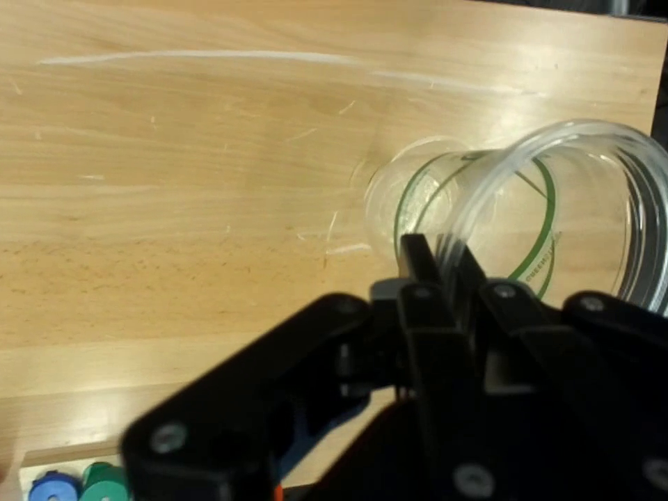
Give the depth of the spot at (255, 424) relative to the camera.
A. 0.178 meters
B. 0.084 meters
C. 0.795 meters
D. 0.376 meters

B.

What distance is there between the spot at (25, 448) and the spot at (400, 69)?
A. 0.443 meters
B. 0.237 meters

A.

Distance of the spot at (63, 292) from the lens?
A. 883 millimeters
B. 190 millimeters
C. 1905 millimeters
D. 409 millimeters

D.

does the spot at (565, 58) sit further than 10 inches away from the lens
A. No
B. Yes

B.

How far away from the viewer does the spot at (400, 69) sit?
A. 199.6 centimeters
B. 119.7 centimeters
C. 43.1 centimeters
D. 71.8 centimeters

C.

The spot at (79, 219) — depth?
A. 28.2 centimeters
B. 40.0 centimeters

B.

